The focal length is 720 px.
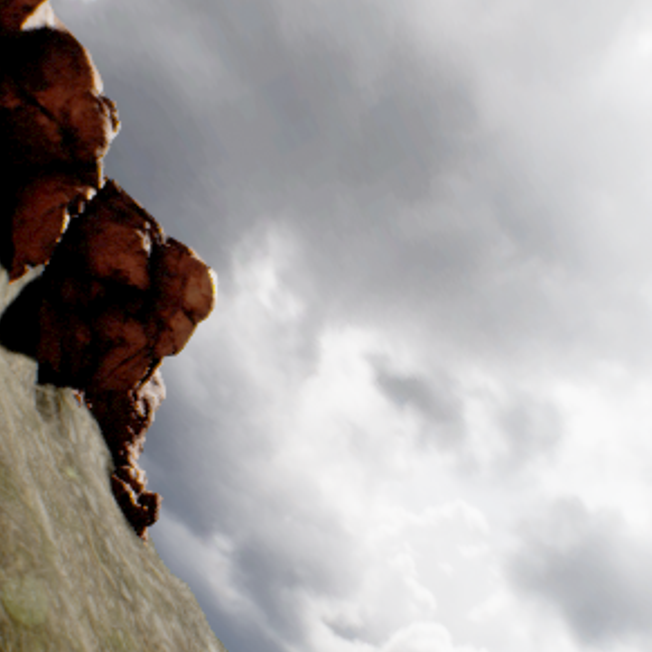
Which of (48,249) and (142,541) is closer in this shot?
(48,249)

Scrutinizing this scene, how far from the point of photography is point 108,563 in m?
24.4

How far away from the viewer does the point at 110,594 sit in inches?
916

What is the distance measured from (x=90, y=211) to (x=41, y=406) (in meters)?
9.79

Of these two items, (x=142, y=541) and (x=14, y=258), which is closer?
(x=14, y=258)

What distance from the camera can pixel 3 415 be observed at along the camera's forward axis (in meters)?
17.5

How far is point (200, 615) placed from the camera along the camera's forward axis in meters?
56.3

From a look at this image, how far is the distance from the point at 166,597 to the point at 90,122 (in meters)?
18.3

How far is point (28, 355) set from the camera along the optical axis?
25318 millimetres

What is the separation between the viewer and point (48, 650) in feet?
44.2

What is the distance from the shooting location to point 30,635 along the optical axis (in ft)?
43.5

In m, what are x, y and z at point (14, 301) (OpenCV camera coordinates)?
(-9.73, -0.60, 24.47)

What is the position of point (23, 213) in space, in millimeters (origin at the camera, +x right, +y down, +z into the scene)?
(-9057, -3247, 23704)

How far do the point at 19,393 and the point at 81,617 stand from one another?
23.7 feet

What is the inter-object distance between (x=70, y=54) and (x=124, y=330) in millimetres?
11191

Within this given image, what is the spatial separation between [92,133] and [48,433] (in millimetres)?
9862

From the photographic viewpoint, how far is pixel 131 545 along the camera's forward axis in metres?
28.8

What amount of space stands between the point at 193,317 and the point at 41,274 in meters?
8.45

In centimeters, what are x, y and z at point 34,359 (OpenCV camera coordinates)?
(-968, 132, 2576)

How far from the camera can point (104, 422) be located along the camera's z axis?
33.2 metres
